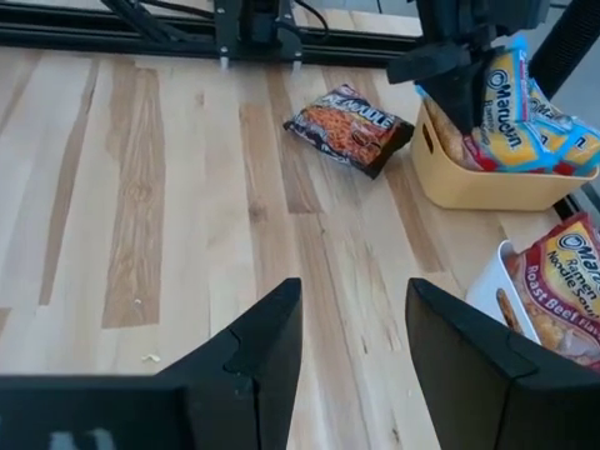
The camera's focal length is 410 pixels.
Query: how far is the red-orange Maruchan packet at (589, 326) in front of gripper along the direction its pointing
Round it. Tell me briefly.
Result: Roughly 18 cm.
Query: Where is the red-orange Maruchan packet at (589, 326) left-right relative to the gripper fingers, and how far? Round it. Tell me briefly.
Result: Best guess: 21 cm right.
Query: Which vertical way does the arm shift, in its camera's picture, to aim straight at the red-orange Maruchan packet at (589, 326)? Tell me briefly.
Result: Down, in the camera frame.
